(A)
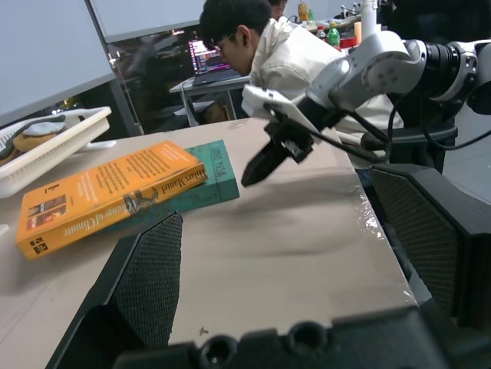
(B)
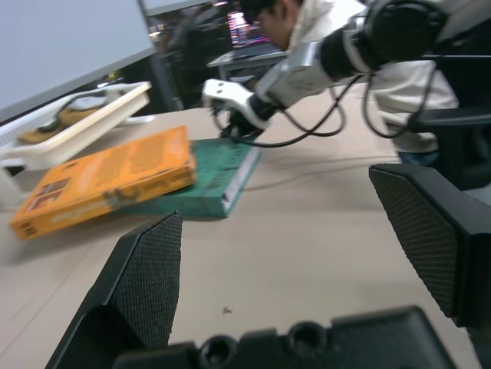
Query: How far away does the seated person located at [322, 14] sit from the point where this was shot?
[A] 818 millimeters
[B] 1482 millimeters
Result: A
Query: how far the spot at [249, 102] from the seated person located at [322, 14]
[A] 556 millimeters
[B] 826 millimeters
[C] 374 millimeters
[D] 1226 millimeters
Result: A
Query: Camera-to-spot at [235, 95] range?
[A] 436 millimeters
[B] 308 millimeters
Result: A
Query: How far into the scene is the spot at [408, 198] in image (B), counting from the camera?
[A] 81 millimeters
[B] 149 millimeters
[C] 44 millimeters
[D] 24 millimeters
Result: A
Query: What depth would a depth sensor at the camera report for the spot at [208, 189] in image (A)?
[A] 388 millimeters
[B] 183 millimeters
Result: A
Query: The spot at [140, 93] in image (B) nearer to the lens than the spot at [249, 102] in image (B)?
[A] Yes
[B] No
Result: B
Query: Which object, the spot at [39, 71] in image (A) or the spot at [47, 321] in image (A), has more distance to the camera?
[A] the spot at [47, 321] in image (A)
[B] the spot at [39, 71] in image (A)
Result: B
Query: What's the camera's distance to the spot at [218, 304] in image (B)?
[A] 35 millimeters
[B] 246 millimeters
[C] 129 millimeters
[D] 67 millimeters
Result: B
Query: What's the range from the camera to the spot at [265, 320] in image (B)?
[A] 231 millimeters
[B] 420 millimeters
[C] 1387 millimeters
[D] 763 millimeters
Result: A
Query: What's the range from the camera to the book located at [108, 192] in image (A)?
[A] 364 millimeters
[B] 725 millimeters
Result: A
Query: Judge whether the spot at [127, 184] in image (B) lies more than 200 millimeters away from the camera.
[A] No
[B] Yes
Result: B
